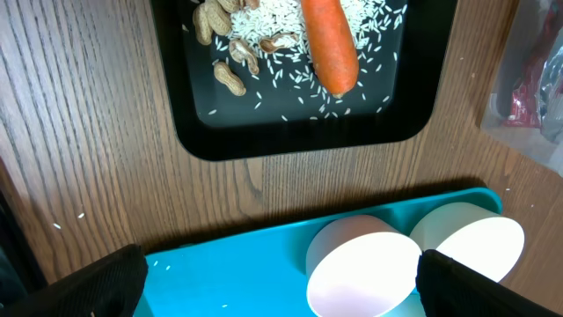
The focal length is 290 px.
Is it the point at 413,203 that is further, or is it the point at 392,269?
the point at 413,203

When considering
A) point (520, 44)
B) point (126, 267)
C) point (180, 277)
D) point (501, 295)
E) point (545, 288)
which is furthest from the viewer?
point (545, 288)

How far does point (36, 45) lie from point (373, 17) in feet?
0.75

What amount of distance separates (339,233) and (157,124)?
183 mm

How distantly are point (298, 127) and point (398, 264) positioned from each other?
16.5 cm

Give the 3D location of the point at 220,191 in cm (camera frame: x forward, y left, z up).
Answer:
(25.6, 5.6, -2.9)

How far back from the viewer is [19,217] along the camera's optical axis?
23.0 centimetres

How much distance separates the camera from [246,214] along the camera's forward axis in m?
0.27

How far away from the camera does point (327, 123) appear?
24.0 cm

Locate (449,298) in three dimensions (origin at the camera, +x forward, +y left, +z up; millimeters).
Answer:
(79, -47, -38)

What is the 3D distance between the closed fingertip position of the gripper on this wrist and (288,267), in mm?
231

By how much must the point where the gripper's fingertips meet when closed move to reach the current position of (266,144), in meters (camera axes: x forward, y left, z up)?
(0.123, 0.012, 0.045)

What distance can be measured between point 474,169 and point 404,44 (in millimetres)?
172

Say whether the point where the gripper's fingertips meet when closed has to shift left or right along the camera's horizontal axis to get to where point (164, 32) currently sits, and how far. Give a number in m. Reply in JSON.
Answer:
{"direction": "left", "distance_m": 0.068}

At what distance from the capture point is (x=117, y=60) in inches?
7.65

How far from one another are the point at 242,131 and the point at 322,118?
2.66 inches

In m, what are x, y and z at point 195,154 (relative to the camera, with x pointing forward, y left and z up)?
(0.193, 0.059, 0.003)

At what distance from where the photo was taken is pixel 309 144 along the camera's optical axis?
0.714 feet

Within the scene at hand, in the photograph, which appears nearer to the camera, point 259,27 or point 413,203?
point 259,27

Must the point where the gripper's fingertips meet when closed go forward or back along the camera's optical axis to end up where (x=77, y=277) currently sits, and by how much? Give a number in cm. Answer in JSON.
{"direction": "back", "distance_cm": 2.8}

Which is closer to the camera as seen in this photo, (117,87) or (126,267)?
(126,267)

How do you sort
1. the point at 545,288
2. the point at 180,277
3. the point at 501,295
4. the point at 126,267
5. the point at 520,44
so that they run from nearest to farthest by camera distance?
the point at 501,295 → the point at 126,267 → the point at 520,44 → the point at 180,277 → the point at 545,288

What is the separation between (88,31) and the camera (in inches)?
7.24

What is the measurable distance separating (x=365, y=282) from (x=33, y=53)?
0.32m

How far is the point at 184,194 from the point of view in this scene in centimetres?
25.0

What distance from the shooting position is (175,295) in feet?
0.98

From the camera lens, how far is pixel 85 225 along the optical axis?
9.65 inches
